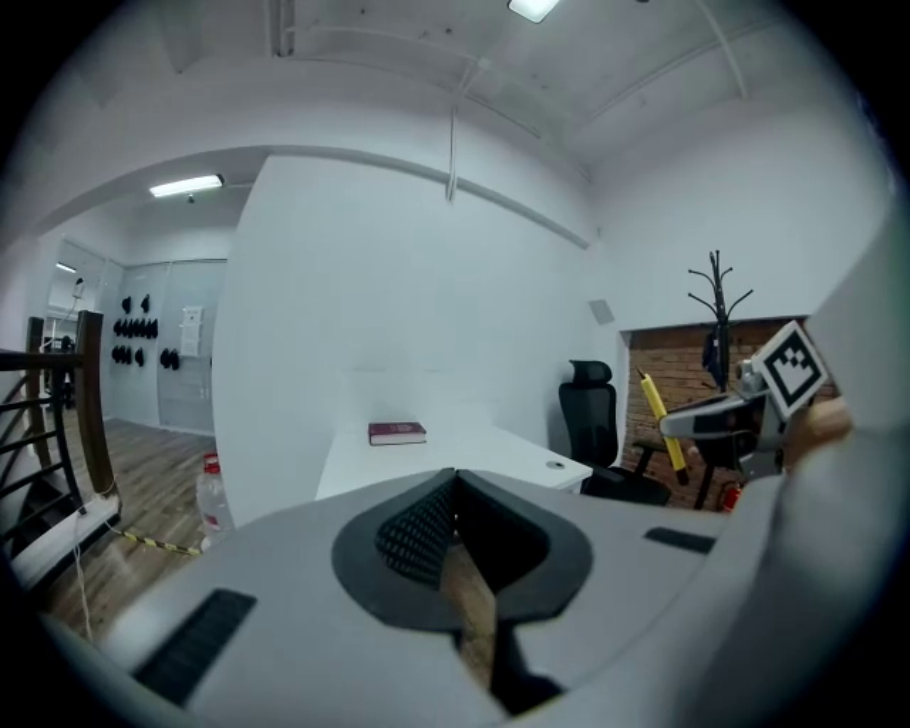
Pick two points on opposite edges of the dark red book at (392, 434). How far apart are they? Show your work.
Actual size ≈ 22.6 cm
Endpoints: (368, 434), (425, 434)
Apparent size = 425 - 368 = 57 px
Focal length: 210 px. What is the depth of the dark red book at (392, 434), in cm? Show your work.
Depth = focal length · actual size / apparent size = 210 · 22.6 / 57 = 83.3 cm
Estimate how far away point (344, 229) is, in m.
0.854
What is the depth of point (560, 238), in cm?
145.8
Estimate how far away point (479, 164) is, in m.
1.096
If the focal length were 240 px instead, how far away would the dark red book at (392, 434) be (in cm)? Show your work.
Depth = focal length · actual size / apparent size = 240 · 22.6 / 57 = 95.2 cm
